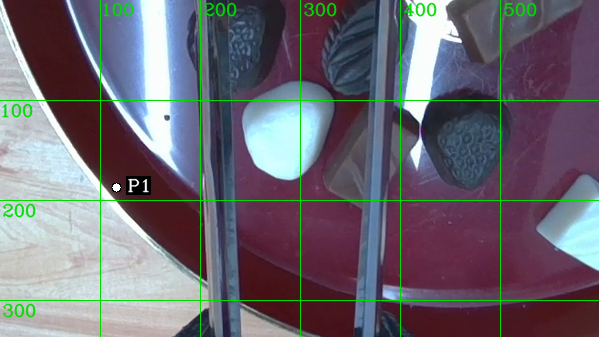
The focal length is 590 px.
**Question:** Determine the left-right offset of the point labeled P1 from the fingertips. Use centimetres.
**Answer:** Left 6.2 centimeters.

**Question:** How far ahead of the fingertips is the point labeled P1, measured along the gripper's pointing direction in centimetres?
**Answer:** 6.8 centimeters.

